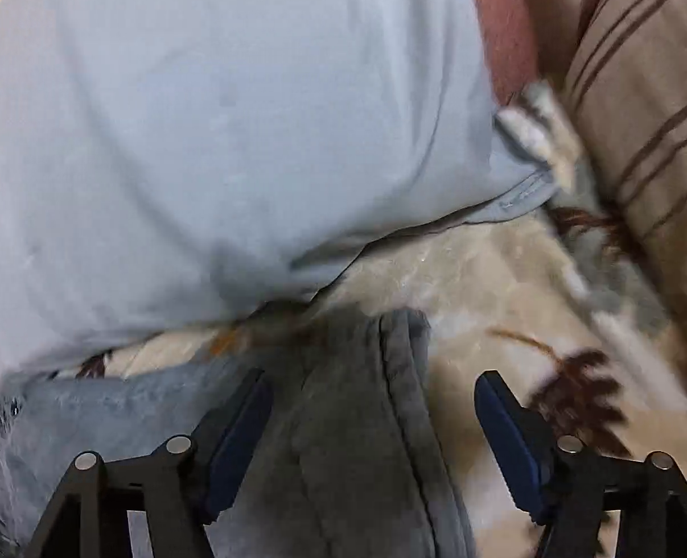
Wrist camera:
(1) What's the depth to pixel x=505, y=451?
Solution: ~7.9 centimetres
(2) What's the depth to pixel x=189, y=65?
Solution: ~11.6 centimetres
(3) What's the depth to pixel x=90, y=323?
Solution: ~15.5 centimetres
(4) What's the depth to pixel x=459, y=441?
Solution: ~14.9 centimetres
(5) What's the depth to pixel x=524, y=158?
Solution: ~17.4 centimetres
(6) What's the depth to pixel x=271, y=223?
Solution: ~13.4 centimetres
